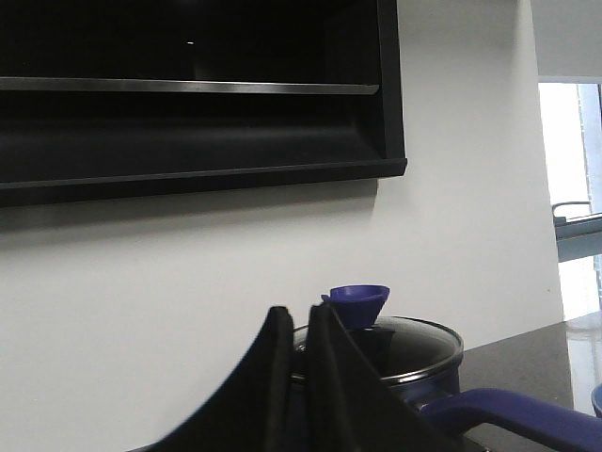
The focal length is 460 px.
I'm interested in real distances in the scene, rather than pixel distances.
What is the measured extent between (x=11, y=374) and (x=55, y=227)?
0.170 metres

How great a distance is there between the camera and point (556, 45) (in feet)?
3.565

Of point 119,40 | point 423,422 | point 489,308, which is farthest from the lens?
point 489,308

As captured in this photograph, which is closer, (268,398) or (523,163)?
(268,398)

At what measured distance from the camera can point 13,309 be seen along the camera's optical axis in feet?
1.737

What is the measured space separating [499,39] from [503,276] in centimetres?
42.1

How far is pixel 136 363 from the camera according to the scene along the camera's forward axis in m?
0.579

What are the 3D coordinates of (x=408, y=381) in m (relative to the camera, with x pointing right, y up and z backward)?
(0.075, -0.122, -0.326)

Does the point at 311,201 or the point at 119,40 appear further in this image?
the point at 311,201

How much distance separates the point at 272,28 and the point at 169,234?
312 mm

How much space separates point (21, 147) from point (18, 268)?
13.9cm

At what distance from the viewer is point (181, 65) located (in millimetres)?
589

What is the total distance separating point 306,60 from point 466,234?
0.396 m

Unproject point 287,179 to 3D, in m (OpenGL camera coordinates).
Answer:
(-0.018, 0.036, -0.599)

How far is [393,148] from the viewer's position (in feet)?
2.173

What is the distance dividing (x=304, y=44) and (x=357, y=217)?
0.266m

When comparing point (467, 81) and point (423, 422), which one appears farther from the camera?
point (467, 81)

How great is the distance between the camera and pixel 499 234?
2.694 ft

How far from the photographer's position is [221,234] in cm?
62.8

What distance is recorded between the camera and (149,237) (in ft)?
1.938

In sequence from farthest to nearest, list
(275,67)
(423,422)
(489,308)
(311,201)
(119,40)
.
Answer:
(489,308) > (311,201) > (275,67) > (119,40) > (423,422)

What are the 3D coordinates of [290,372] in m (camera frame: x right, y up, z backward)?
(-0.002, -0.033, -0.092)

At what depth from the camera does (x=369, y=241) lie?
0.717 meters
